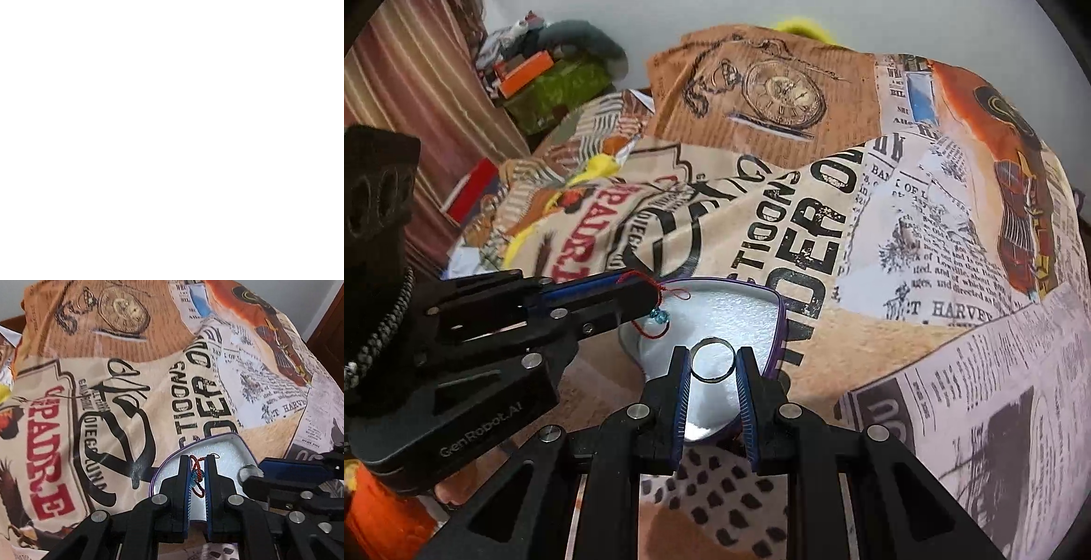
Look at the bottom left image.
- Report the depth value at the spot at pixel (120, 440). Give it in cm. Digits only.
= 17
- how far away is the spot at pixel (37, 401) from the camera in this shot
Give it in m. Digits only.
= 0.19
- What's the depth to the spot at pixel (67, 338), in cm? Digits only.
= 29
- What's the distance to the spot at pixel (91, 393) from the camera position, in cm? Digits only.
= 24
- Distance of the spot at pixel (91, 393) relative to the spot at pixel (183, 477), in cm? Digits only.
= 19
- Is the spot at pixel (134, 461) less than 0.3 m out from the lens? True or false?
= True.
